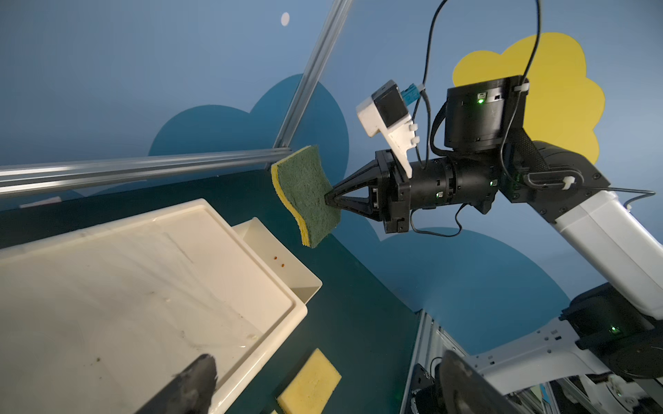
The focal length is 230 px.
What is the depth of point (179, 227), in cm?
24.2
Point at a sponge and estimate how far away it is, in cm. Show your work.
Position in the image: (308, 195)
Opposite edges: (291, 154), (322, 239)
Span in pixels = sqrt((322 - 291)**2 + (239 - 154)**2) = 90 px
Physical span ~ 10.9 cm
Depth = focal length * physical span / span in pixels = 230 * 10.9 / 90 = 27.9 cm
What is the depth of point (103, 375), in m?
0.144
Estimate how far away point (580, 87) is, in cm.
47.5
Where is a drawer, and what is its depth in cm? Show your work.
Position in the image: (304, 283)
Opposite edges: (245, 222), (314, 294)
Span in pixels = sqrt((314 - 245)**2 + (294 - 222)**2) = 100 px
Physical span ~ 18.4 cm
Depth = focal length * physical span / span in pixels = 230 * 18.4 / 100 = 42.3 cm
